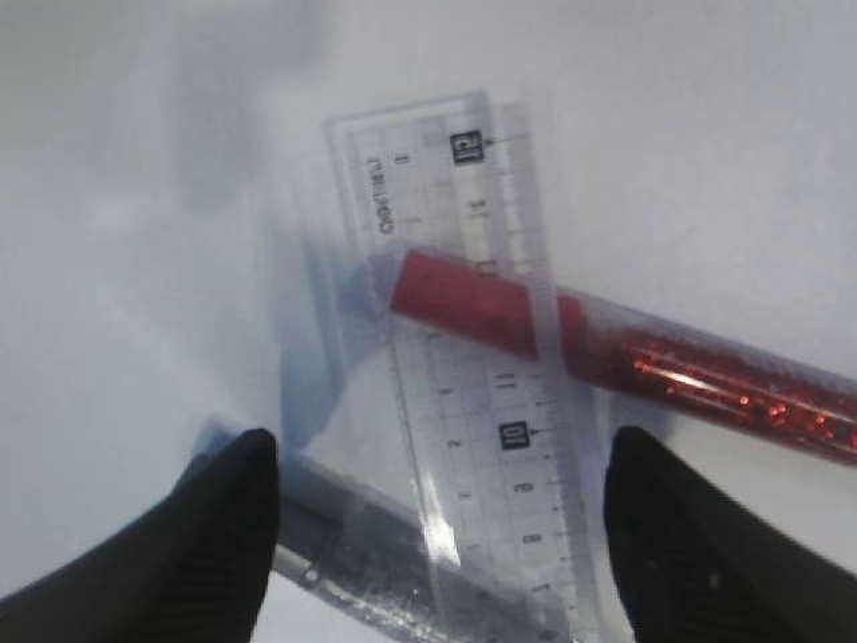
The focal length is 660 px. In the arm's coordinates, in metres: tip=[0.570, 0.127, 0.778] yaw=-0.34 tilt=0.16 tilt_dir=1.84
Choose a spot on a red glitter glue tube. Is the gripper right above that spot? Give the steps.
Red glitter glue tube: pixel (643, 363)
Where the gripper would land: (443, 458)
Gap right in the picture: about 0.035 m
Gap up in the picture: about 0.022 m
Picture right, in the arm's axes = (cos(yaw), sin(yaw)) = (cos(-0.34), sin(-0.34)) = (0.943, -0.333)
Picture up, in the arm's axes = (-sin(yaw), cos(yaw)) = (0.333, 0.943)
Move = gap right * picture right + gap up * picture up = 0.035 * (0.943, -0.333) + 0.022 * (0.333, 0.943) = (0.040, 0.009) m
Goal = tip + move = (0.570, 0.127) + (0.040, 0.009) = (0.610, 0.136) m
Length of the move = sqrt(0.040^2 + 0.009^2) = 0.041 m
Lined up (within 0.02 m)? 0.041 >= 0.02, so no
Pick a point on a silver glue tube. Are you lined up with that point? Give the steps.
Silver glue tube: pixel (363, 569)
Where the gripper would land: (443, 458)
Gap right in the picture: about -0.015 m
Gap up in the picture: about -0.022 m
Picture right, in the arm's axes = (cos(yaw), sin(yaw)) = (cos(-0.34), sin(-0.34)) = (0.943, -0.333)
Picture up, in the arm's axes = (-sin(yaw), cos(yaw)) = (0.333, 0.943)
Move = gap right * picture right + gap up * picture up = -0.015 * (0.943, -0.333) + (-0.022) * (0.333, 0.943) = (-0.021, -0.016) m
Goal = tip + move = (0.570, 0.127) + (-0.021, -0.016) = (0.549, 0.111) m
Length of the move = sqrt((-0.021)^2 + (-0.016)^2) = 0.026 m
Lined up (within 0.02 m)? 0.026 >= 0.02, so no
